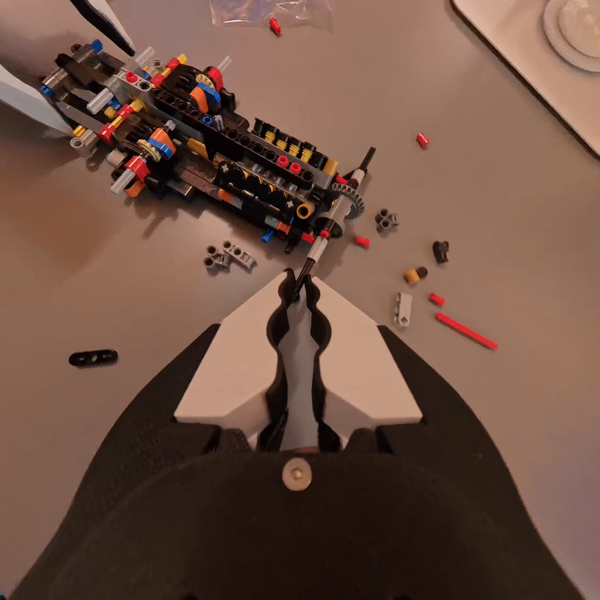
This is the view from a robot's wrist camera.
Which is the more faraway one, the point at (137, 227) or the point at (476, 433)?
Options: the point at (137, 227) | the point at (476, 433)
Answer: the point at (137, 227)
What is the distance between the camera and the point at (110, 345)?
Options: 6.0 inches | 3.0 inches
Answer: 6.0 inches
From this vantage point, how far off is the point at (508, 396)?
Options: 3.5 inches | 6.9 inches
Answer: 6.9 inches
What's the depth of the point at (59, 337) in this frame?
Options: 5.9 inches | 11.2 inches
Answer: 5.9 inches
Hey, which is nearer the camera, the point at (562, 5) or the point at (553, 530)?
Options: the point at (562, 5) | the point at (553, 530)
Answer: the point at (553, 530)
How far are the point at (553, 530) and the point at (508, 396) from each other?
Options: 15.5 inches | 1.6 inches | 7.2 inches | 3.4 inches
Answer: 3.4 inches
